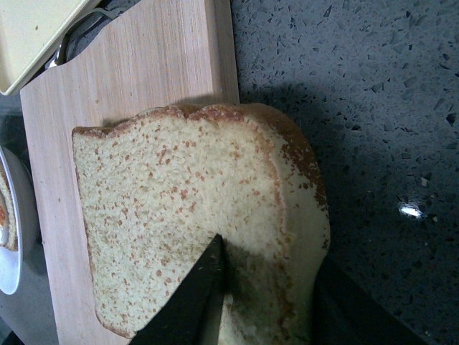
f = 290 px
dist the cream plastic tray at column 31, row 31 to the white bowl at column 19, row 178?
13.8 centimetres

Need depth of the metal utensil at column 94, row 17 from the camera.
18.9 centimetres

